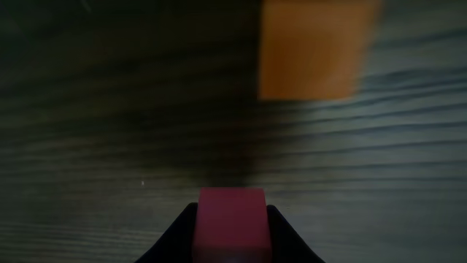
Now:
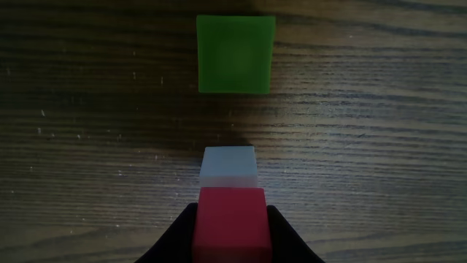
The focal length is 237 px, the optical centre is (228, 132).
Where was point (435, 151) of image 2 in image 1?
out of view
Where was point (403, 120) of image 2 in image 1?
out of view
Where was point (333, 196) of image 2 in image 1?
out of view
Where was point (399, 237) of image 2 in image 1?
out of view
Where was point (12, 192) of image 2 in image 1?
out of view
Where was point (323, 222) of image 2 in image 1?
out of view
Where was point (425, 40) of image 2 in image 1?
out of view
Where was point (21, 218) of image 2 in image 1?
out of view
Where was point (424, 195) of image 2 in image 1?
out of view
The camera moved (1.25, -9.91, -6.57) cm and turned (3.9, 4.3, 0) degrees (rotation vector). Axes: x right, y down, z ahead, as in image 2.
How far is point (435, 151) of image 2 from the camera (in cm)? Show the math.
Match in image 1: out of view, so can't triangulate
Depth ~ 12.4 cm
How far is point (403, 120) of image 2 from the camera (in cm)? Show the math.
Match in image 1: out of view, so can't triangulate
Depth ~ 11.7 cm
